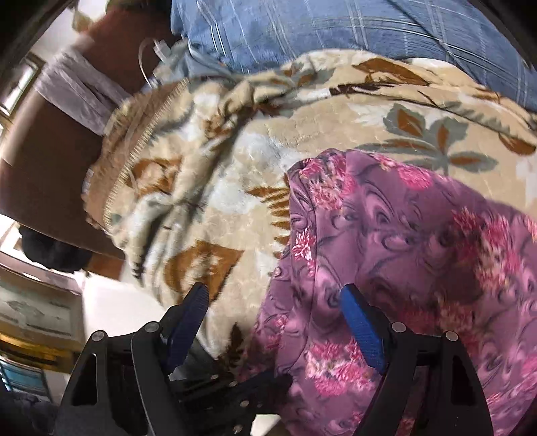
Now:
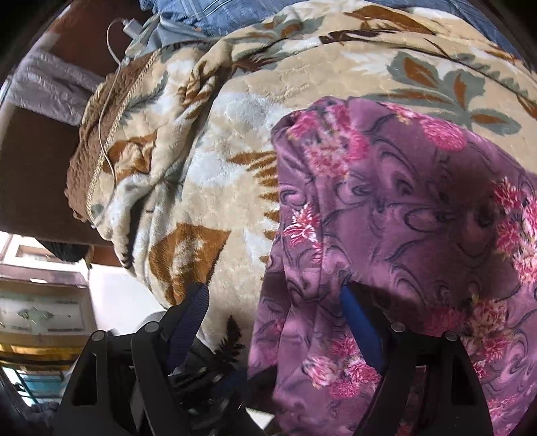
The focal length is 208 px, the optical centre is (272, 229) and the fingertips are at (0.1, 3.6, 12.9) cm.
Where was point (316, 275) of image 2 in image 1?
[310, 287]
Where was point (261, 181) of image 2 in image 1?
[273, 212]
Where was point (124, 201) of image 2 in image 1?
[145, 215]
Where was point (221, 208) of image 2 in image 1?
[237, 231]
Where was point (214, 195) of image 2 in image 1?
[233, 220]
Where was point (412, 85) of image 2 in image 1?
[402, 135]
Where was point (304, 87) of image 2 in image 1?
[313, 135]
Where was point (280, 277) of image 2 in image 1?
[286, 284]
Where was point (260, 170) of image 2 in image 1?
[273, 203]
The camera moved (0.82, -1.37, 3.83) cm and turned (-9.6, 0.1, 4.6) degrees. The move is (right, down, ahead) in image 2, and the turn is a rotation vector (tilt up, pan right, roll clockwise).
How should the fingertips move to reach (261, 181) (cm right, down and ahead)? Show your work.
Same point in image 1: (273, 212)
Lens distortion: small
With the camera's turn undone = (273, 212) rotated by (9.6, -0.1, -4.6) degrees = (270, 176)
Shift in x = 270 − 261 = 9 px, too small to triangulate
Depth by eye ≈ 18.4 cm
Right of the camera = (x − centre x) × depth / focal length = (261 − 272) × 18.4 / 208 = -1.0 cm
Down from the camera = (y − centre y) × depth / focal length = (181 − 229) × 18.4 / 208 = -4.2 cm
From the fingertips = (right, down, depth) − fingertips = (-1.0, -4.2, 18.4) − (0.1, 3.6, 12.9) = (-1.1, -7.8, 5.5) cm
Would closing now pinch that exact spot? no
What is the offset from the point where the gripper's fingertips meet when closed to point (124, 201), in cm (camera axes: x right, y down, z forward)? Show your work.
Same point in image 1: (145, 215)
Lens distortion: too large to triangulate
Depth by eye ≈ 25.2 cm
Right of the camera ≈ -22.2 cm
Down from the camera ≈ -4.2 cm
From the fingertips = (right, down, depth) − fingertips = (-22.2, -4.2, 25.2) − (0.1, 3.6, 12.9) = (-22.3, -7.8, 12.3) cm
Would closing now pinch that exact spot? no
